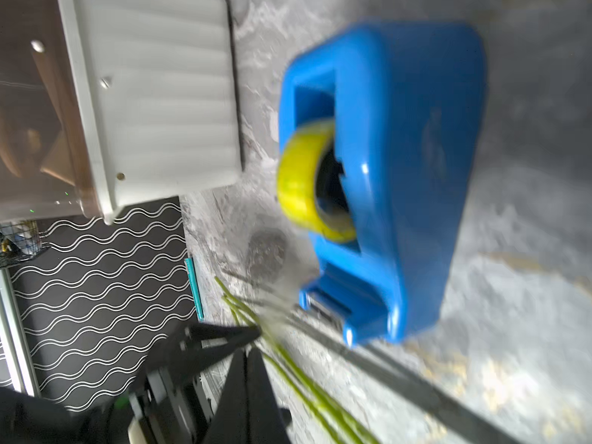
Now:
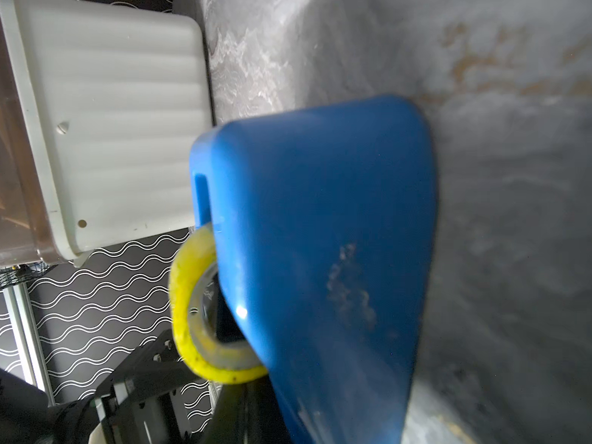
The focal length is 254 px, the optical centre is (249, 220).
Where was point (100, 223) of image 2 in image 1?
[137, 177]
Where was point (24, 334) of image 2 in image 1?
[8, 326]
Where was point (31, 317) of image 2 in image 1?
[15, 308]
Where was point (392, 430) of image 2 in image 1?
[442, 275]
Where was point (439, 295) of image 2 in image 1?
[484, 158]
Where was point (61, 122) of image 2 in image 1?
[105, 76]
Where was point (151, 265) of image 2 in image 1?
[142, 252]
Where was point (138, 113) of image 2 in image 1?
[173, 74]
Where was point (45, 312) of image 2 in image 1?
[31, 303]
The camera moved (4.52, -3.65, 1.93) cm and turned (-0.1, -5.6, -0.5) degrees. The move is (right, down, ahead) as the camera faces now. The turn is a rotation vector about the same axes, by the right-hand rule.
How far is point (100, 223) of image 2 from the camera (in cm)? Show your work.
In image 1: (137, 177)
Lens distortion: small
Corrected for the turn = (137, 177) rotated by (0.1, 5.6, 0.5) degrees = (166, 177)
Parallax in x = 166 - 100 = 66 px
Pixels from centre = 166 - 249 = -83 px
Depth = (focal length · move right - pixels from centre · move ahead) / parallax = (254 · 4.52 - (-83) · 1.93) / 66 = (1148.08 - (-160.19)) / 66 = 1308.27 / 66 = 19.8 cm
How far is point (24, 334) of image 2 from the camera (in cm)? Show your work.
In image 1: (8, 326)
Lens distortion: small, but non-square pixels can throw off triangulation
Depth by eye ≈ 57.4 cm
